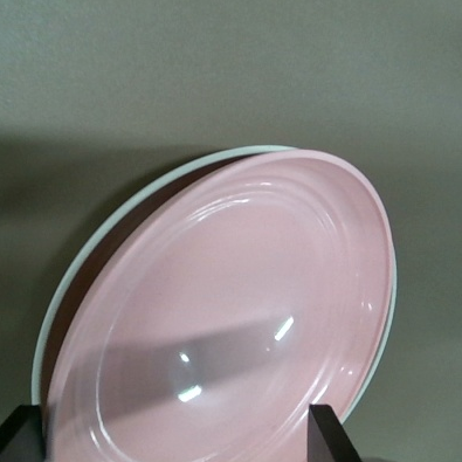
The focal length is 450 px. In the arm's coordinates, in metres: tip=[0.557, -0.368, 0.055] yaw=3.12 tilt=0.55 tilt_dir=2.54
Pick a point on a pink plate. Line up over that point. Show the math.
Pink plate: at (225, 343)
Where the gripper would land: (139, 358)
Gap right in the picture ≈ 0.042 m
Gap up in the picture ≈ -0.006 m (as if seen from straight overhead; perspective puts the point's pixel above the landing spot)
Picture right, in the arm's axes = (cos(yaw), sin(yaw)) = (cos(3.12), sin(3.12)) = (-1.000, 0.022)
Picture up, in the arm's axes = (-sin(yaw), cos(yaw)) = (-0.022, -1.000)
Move = gap right × picture right + gap up × picture up = 0.042 × (-1.000, 0.022) + (-0.006) × (-0.022, -1.000) = (-0.042, 0.007) m
New position = tip + move = (0.557, -0.368) + (-0.042, 0.007) = (0.515, -0.361) m
Length of the move = √((-0.042)² + 0.007²) = 0.043 m
Lined up before the move (within 0.02 m)? 0.043 ≥ 0.02, so no
